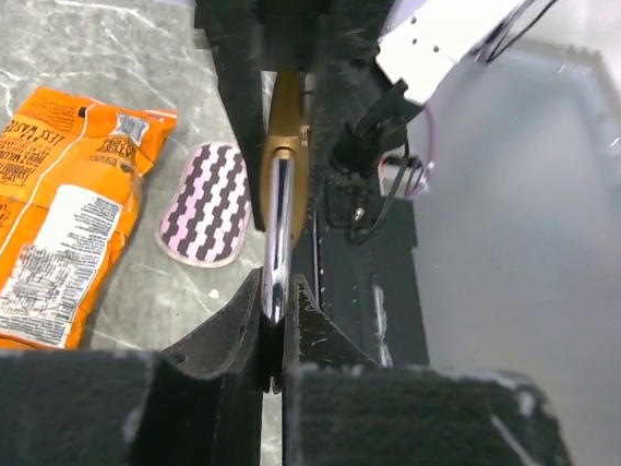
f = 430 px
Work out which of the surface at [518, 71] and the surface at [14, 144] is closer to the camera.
The surface at [14, 144].
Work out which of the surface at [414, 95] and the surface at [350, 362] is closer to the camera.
The surface at [350, 362].
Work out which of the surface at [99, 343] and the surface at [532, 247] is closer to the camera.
The surface at [99, 343].
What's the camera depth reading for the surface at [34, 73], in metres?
~0.489 m.
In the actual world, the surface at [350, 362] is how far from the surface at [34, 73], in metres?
~0.572 m.
